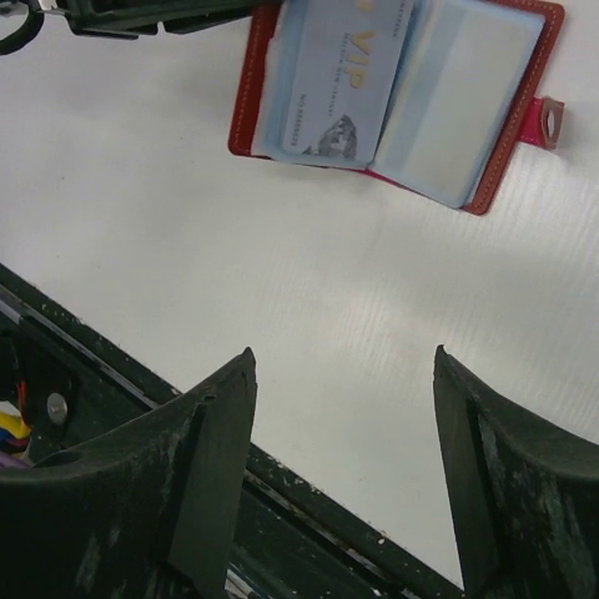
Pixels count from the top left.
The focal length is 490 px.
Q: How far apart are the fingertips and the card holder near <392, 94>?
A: 18.1 cm
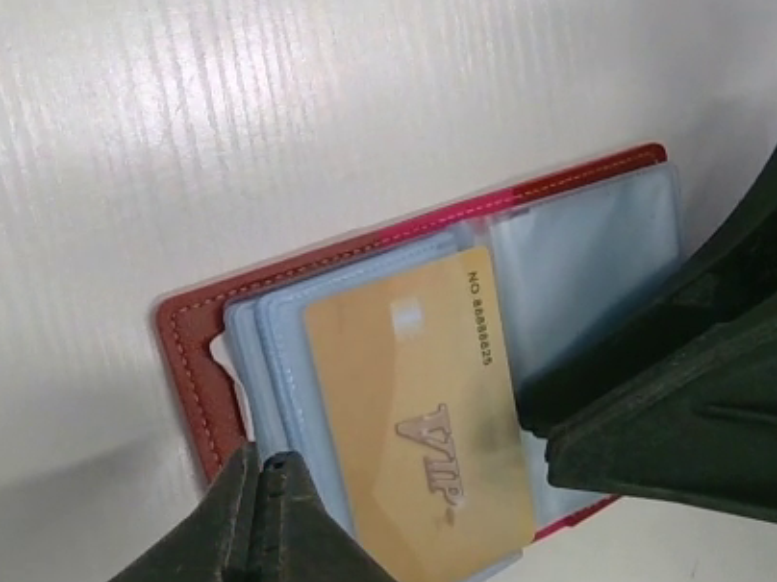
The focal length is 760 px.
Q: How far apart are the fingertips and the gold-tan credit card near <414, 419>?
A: 5.0 cm
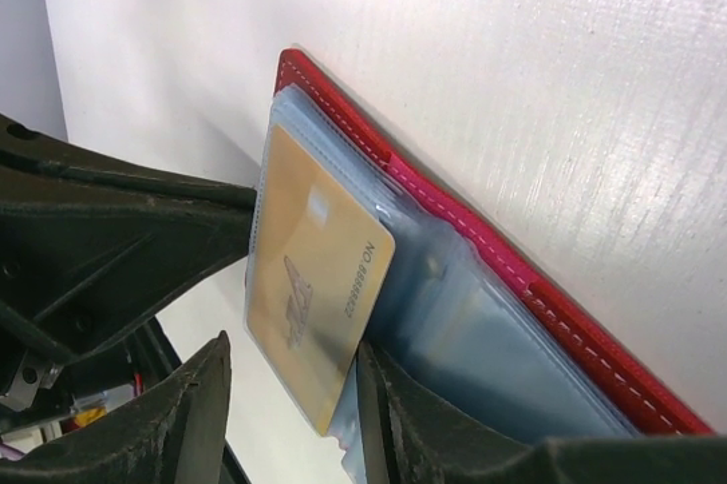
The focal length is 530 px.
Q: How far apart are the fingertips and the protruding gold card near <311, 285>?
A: 1.9 cm
